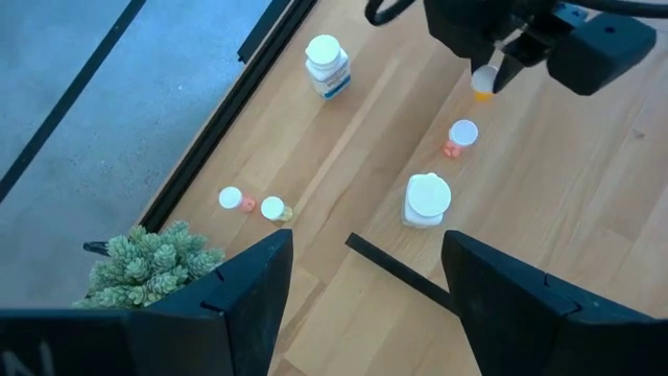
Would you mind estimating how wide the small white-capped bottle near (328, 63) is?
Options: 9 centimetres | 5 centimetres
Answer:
5 centimetres
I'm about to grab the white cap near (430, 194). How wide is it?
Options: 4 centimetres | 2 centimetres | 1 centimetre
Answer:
4 centimetres
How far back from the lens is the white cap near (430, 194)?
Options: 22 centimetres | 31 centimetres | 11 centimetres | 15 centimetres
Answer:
31 centimetres
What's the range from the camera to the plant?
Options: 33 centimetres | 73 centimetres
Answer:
33 centimetres
